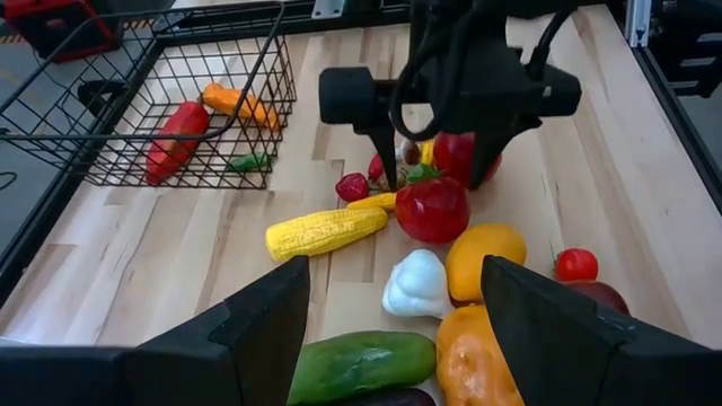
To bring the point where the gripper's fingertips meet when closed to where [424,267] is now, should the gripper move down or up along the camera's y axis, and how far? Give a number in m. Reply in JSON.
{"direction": "down", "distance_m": 0.030}

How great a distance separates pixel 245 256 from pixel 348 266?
0.111m

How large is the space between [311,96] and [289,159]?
0.375 feet

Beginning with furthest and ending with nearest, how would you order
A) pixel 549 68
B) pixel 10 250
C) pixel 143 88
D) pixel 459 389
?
pixel 143 88 → pixel 10 250 → pixel 549 68 → pixel 459 389

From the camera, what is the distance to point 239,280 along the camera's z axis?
368mm

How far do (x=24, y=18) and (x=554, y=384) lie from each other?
3.096 m

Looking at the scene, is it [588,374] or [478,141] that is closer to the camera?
[588,374]

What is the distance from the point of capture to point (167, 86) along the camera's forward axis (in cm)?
57.4

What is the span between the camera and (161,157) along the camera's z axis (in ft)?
1.473

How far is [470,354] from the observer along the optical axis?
0.248 m

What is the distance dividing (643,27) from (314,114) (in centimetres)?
44.2

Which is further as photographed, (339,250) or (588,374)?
(339,250)

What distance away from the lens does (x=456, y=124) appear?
21.5 centimetres

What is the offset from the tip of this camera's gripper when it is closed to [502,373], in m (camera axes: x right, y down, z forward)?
(0.080, 0.090, 0.127)

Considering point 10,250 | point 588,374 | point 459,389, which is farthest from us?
point 10,250

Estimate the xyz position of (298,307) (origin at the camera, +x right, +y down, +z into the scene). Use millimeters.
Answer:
(-17, 25, 92)

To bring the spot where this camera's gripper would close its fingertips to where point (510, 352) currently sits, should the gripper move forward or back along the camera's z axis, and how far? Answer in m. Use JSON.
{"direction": "back", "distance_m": 0.020}

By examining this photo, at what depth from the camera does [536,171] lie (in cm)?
38.8

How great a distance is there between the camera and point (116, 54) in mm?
2324

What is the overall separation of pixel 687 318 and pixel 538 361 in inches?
12.29

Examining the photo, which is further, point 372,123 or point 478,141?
point 478,141

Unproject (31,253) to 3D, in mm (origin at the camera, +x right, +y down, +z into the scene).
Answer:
(-388, 55, 421)

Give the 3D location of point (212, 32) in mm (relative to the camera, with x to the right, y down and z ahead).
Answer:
(-260, -299, 622)

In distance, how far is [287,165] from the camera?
445 mm

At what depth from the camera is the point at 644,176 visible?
366 millimetres

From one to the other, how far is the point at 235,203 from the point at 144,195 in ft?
0.416

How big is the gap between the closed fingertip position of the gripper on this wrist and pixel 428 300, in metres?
0.191
